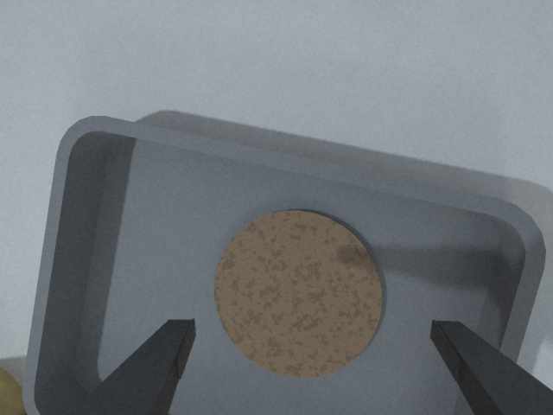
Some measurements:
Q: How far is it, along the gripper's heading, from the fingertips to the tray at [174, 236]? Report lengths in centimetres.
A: 9.0 cm
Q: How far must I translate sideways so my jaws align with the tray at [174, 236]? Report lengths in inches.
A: left 2.8 in
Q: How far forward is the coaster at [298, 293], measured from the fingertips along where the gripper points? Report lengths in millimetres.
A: 67 mm
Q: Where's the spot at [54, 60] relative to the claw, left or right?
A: left
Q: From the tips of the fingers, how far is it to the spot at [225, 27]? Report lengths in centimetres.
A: 16.0 cm
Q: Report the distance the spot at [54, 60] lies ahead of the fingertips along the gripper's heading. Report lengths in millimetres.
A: 129 mm
